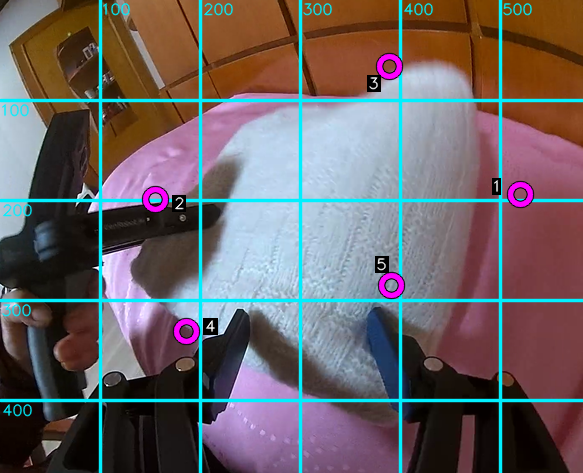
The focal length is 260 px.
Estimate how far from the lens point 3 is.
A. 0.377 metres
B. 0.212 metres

A

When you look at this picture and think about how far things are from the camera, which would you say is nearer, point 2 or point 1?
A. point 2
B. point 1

B

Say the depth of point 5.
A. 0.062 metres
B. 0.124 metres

B

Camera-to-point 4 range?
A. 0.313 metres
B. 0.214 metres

B

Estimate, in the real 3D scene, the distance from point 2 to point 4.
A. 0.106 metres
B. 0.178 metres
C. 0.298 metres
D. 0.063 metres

C

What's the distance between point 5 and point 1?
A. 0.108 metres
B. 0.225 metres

B

